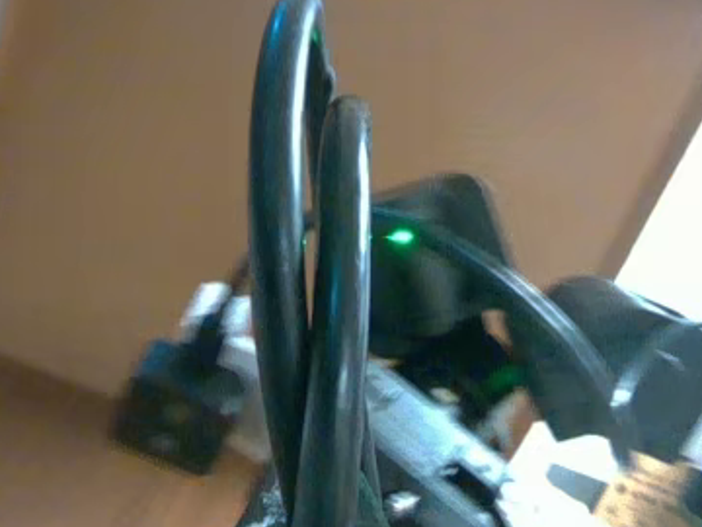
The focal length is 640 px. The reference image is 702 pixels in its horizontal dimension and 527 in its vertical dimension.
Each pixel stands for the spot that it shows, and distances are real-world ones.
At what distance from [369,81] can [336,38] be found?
0.068 meters

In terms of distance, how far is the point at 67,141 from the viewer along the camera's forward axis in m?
0.840

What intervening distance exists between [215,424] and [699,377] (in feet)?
0.651

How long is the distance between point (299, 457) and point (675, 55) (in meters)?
0.871

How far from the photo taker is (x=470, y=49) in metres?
0.798

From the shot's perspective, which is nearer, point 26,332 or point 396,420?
point 396,420

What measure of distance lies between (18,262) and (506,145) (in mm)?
682

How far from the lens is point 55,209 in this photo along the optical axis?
33.70 inches

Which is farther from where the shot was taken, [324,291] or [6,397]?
[6,397]

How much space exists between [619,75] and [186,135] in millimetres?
554

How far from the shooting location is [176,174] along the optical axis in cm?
84.4

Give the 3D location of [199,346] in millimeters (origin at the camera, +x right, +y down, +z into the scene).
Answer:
(-57, 31, 236)

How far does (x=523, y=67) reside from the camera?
800 millimetres

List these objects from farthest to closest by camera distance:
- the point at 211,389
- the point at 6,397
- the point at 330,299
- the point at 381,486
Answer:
the point at 6,397
the point at 211,389
the point at 381,486
the point at 330,299

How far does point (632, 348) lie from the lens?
0.266m

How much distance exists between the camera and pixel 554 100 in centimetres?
80.5

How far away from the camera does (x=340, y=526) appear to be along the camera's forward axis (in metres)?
0.065

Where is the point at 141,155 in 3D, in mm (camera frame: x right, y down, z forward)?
(-282, -145, 841)

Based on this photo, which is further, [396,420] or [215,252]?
[215,252]

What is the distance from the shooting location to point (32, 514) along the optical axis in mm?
632

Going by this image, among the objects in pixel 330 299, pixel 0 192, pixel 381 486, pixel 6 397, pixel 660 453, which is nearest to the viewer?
pixel 330 299

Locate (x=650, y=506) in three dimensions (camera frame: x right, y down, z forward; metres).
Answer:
(1.222, 0.994, 2.600)

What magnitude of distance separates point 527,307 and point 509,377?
0.039 m
